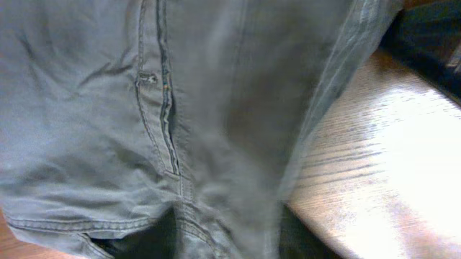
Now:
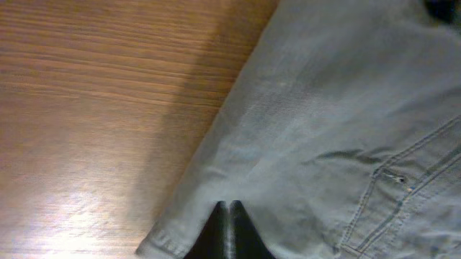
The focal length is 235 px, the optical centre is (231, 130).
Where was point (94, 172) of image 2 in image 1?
out of view
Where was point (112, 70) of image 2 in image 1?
out of view
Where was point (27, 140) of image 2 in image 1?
out of view
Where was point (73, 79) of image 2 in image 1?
out of view
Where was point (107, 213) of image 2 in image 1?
out of view
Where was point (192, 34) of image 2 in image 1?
out of view
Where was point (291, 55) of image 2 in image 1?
out of view
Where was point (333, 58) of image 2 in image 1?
out of view
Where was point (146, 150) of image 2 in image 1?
out of view
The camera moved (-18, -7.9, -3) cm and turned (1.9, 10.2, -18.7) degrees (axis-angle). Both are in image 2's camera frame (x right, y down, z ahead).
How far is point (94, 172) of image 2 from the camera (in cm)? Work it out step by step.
Same point in image 1: out of view, so can't triangulate
Estimated depth ~ 21.1 cm
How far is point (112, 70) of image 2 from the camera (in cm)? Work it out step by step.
Same point in image 1: out of view, so can't triangulate
Estimated depth ~ 18.5 cm
